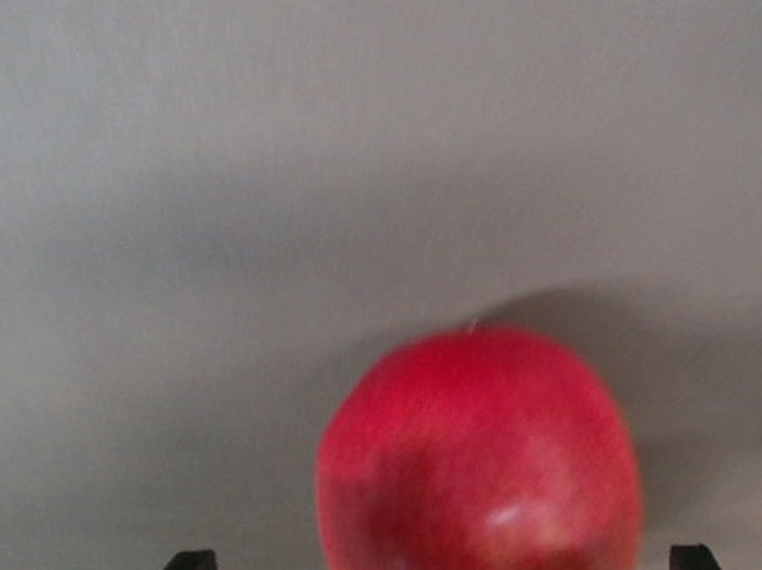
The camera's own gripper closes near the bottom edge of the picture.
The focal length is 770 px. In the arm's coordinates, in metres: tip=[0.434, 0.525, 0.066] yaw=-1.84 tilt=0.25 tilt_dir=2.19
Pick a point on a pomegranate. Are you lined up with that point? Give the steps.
Pomegranate: at (480, 490)
Going straight down, the gripper lands at: (446, 562)
Offset right in the image ≈ 0.007 m
Offset up in the image ≈ 0.017 m
Image right, in the arm's axes = (cos(yaw), sin(yaw)) = (cos(-1.84), sin(-1.84)) = (-0.266, -0.964)
Image up, in the arm's axes = (-sin(yaw), cos(yaw)) = (0.964, -0.266)
Move = offset right × image right + offset up × image up = 0.007 × (-0.266, -0.964) + 0.017 × (0.964, -0.266) = (0.015, -0.011) m
Goal = tip + move = (0.434, 0.525) + (0.015, -0.011) = (0.449, 0.514) m
Length of the move = √(0.015² + (-0.011)²) = 0.019 m
Lined up (within 0.02 m)? 0.019 < 0.02, so yes
